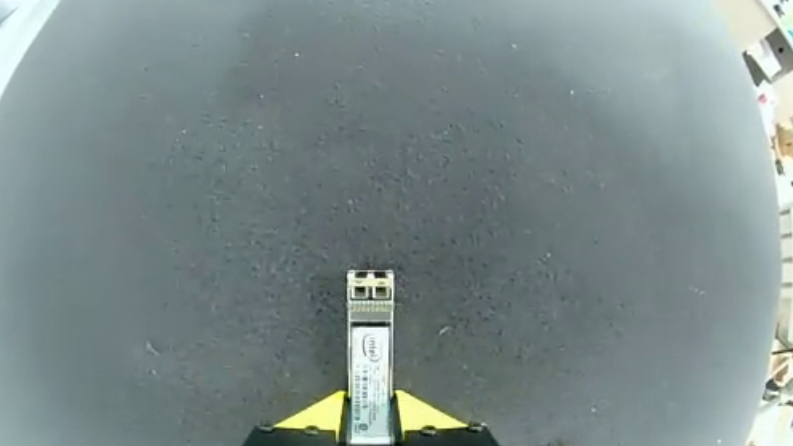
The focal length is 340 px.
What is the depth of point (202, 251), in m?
0.109
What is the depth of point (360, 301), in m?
0.104
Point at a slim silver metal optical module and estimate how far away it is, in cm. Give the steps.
Pixel: (370, 288)
Endpoints: (349, 357), (392, 357)
Size in pixels = 392 − 349 = 43 px
Real size ≈ 1.4 cm
Distance = focal length × real size ÷ size in pixels = 340 × 1.4 ÷ 43 = 11.1 cm
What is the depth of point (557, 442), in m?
0.101
